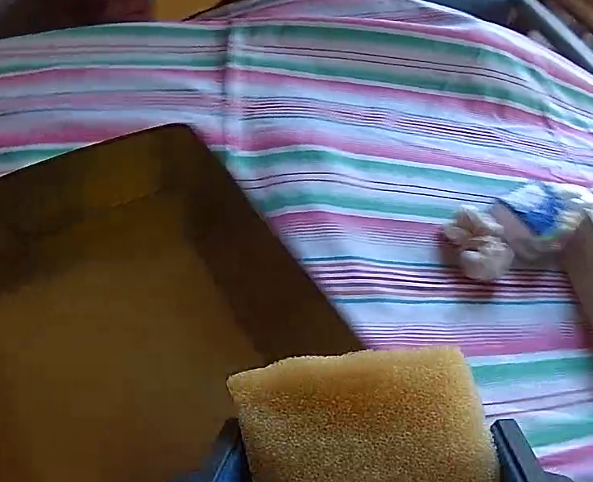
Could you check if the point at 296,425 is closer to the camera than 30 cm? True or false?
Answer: True.
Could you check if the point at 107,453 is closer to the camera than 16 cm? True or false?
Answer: False.
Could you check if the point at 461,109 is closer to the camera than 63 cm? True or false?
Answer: True.
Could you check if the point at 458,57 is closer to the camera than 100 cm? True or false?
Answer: True.
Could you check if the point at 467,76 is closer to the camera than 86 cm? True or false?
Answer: True.
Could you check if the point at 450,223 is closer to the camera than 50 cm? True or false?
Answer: True.
